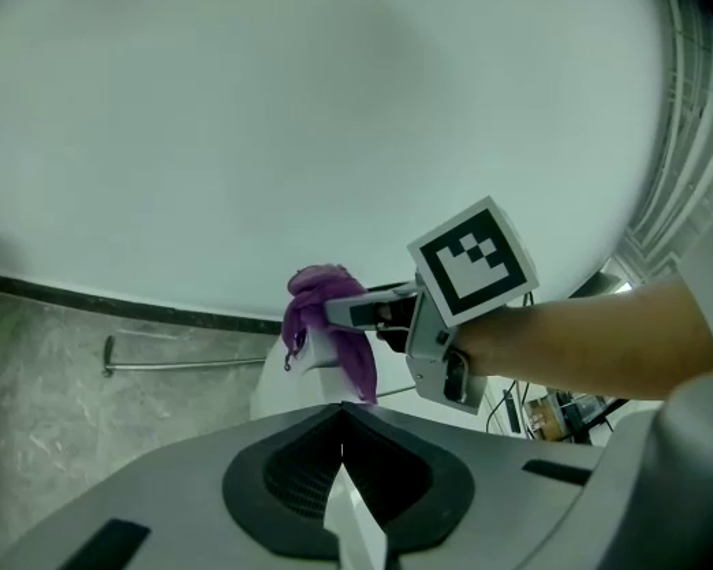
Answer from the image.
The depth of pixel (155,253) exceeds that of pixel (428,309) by 22.7 centimeters.
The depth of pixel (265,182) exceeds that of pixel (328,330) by 14.2 centimeters.
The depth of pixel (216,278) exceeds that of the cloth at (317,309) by 26.1 centimeters.
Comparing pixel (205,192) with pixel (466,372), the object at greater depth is pixel (205,192).
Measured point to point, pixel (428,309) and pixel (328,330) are 13.1 centimeters apart.
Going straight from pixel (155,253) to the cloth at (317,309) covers 47.6 centimeters.
